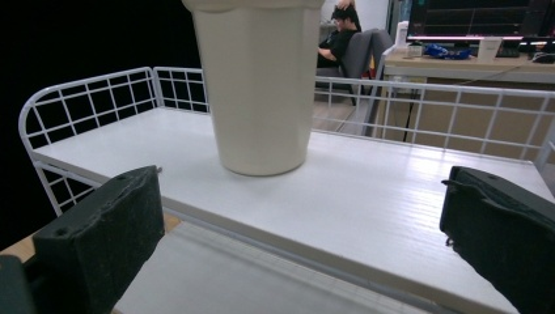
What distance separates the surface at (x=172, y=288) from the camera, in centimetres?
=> 34.4 cm
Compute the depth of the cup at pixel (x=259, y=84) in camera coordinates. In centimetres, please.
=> 16.8 cm
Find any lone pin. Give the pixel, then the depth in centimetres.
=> not found
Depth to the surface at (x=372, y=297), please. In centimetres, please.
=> 31.9 cm
